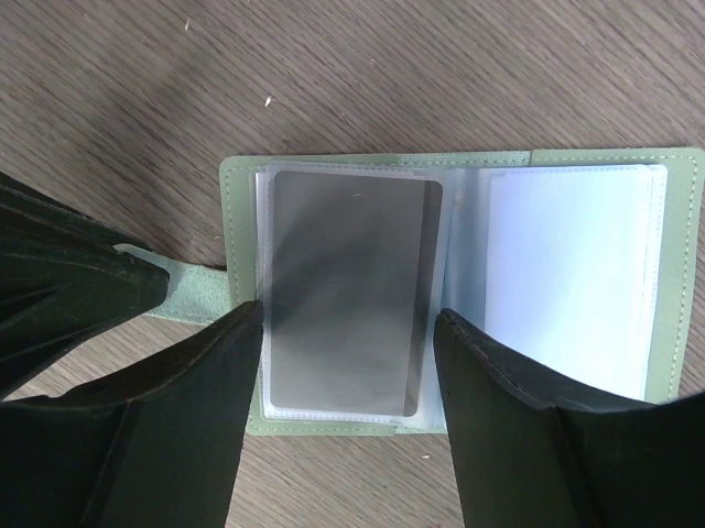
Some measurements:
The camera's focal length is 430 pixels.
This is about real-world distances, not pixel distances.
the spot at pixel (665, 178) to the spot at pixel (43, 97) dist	21.1 centimeters.
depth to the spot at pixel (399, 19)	13.5 centimeters.
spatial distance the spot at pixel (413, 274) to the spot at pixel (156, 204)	9.2 centimeters.
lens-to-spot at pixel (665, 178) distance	14.3 centimeters.
